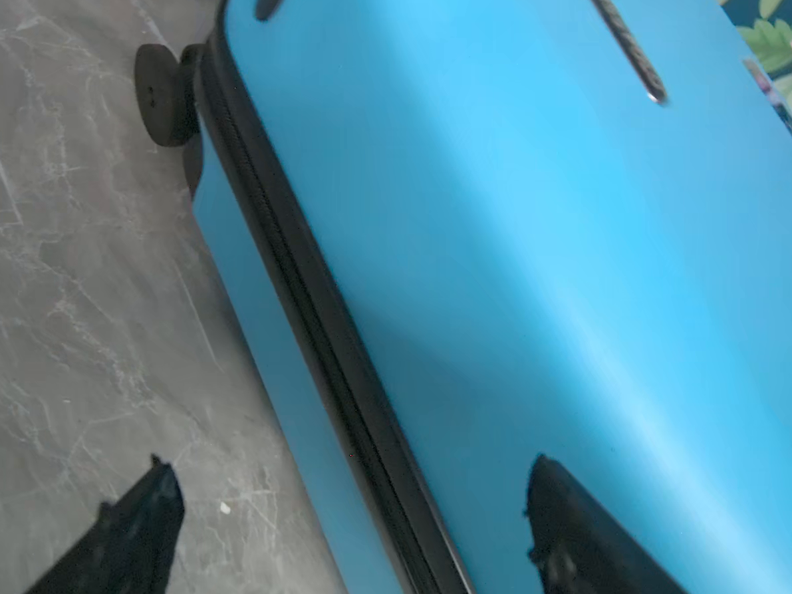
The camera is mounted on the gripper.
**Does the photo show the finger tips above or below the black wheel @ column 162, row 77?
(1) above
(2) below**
2

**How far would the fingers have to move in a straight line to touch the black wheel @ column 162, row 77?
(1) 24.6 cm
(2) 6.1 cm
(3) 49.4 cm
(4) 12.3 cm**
1

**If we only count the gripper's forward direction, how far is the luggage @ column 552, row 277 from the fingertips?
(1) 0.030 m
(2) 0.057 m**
1

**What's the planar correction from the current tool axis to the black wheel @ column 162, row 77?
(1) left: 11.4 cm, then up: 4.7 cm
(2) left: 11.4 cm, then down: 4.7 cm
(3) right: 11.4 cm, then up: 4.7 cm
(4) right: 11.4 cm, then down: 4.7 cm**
1

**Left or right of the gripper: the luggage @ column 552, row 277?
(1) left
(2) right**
2

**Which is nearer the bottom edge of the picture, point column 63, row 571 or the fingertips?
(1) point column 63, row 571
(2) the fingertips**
1

